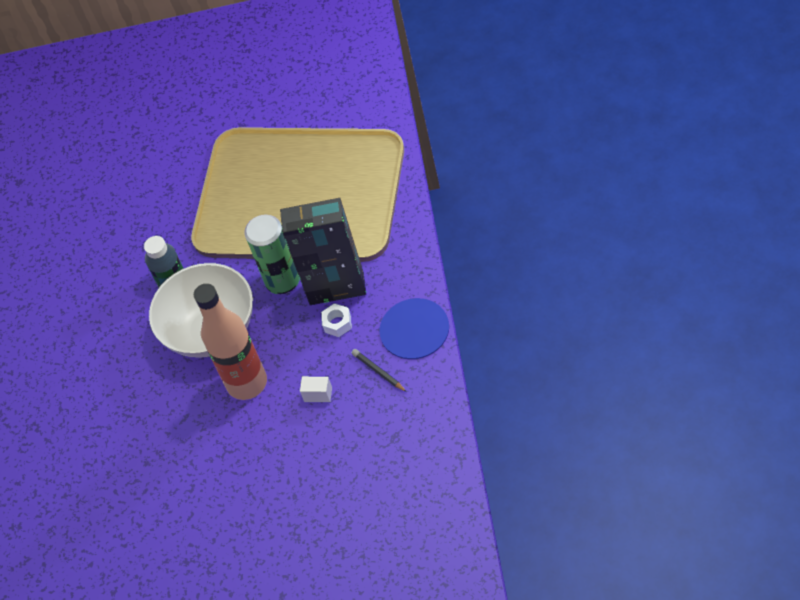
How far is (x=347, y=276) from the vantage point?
223.1 cm

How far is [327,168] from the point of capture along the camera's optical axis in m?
2.41

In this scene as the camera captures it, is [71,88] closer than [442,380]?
No

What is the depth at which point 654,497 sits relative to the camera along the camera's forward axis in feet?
8.86

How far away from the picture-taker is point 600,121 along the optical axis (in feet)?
10.36

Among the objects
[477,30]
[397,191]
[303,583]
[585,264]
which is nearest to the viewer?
[303,583]

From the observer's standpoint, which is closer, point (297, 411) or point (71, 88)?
point (297, 411)

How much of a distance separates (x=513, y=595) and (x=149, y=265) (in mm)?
858

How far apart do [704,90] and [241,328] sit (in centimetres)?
141.4

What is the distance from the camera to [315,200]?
2380mm

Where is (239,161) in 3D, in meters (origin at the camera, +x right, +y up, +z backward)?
(-0.249, 0.215, -2.445)

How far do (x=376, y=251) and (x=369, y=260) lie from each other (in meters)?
0.02

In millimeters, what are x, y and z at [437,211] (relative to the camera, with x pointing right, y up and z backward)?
(74, 174, -3099)

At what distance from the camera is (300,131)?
2.45 metres

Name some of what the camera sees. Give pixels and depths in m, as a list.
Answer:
- bowl [182,311]: 2.295 m
- tray [296,177]: 2.410 m

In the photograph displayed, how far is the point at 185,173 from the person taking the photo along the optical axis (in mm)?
2453

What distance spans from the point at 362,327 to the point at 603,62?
47.98 inches

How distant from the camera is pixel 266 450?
7.096 feet
